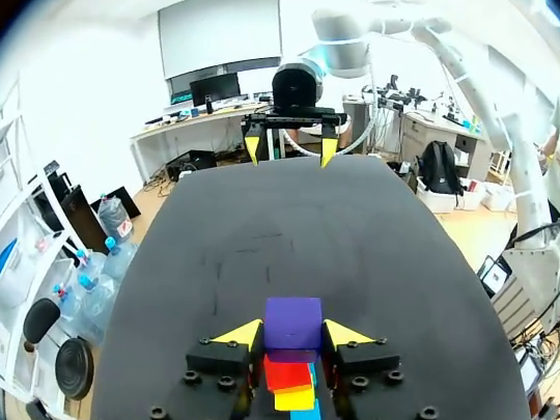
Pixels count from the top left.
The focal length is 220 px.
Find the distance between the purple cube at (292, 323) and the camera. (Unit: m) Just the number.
0.103
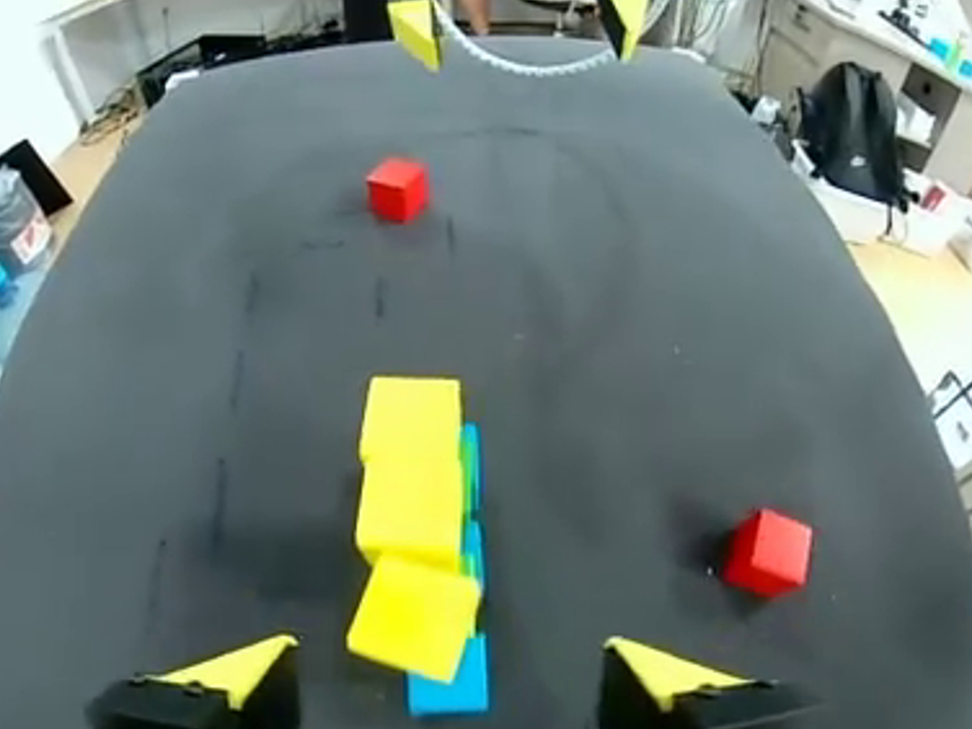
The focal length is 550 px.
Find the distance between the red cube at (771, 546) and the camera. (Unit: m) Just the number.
0.214
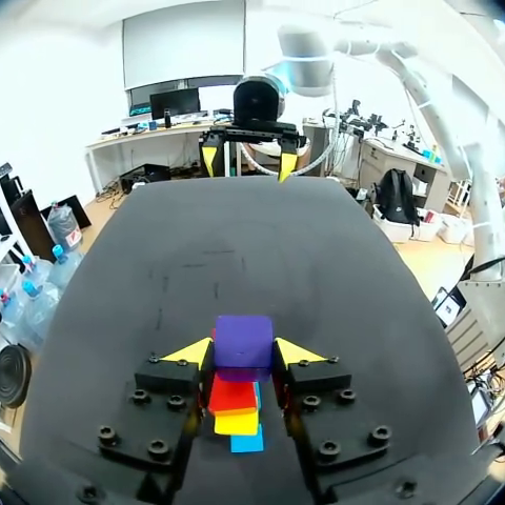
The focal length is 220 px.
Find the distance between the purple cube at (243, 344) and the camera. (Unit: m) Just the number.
0.102
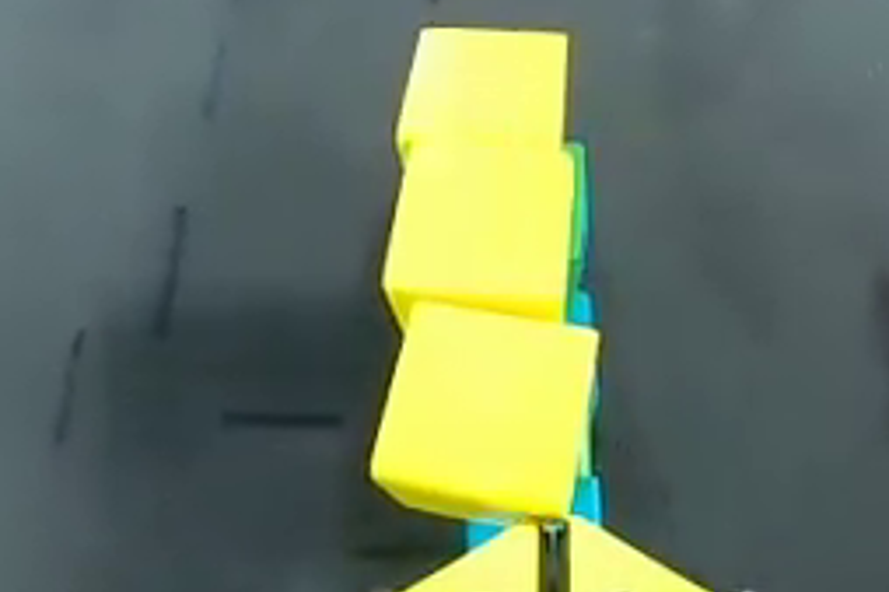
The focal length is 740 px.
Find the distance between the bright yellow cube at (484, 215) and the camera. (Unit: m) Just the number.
0.128
